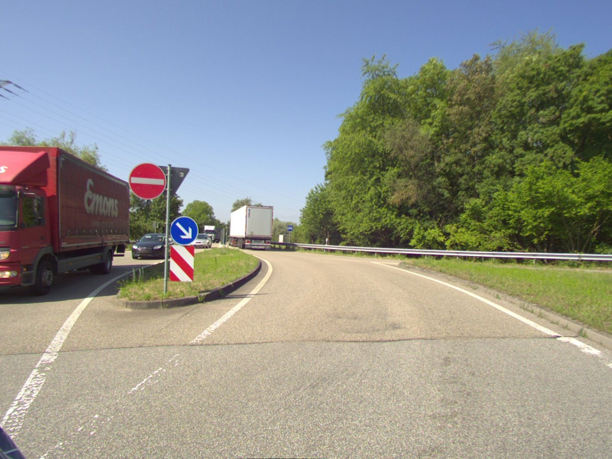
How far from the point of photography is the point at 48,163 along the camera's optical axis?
9.19 meters

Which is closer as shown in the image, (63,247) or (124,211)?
(63,247)

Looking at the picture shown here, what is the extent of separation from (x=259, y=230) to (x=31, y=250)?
2525cm

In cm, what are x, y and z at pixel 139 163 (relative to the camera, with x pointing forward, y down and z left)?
(763, -130, 341)

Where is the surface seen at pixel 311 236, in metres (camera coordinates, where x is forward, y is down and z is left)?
(50.20, 0.86, -0.64)

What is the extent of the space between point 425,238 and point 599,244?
12.0 meters

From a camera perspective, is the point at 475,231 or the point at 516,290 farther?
the point at 475,231

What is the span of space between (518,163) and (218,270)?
29.2m

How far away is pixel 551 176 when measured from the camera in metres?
25.8

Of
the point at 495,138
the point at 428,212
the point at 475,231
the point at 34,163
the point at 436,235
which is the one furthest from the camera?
the point at 428,212

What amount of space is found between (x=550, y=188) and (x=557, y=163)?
6619 millimetres

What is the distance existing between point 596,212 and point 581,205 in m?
1.02

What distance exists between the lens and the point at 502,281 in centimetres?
1082

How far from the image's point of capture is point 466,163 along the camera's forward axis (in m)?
36.0

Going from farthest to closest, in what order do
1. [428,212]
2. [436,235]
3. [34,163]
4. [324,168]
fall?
1. [324,168]
2. [428,212]
3. [436,235]
4. [34,163]

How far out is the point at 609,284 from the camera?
1105cm

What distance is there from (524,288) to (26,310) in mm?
11248

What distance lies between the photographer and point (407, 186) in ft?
109

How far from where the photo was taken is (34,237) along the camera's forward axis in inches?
335

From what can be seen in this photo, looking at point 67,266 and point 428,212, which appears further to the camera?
point 428,212

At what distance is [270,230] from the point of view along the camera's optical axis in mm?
33891

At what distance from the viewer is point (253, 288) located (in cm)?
1023

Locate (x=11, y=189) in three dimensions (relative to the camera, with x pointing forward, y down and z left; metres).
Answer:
(8.10, -0.87, 6.54)
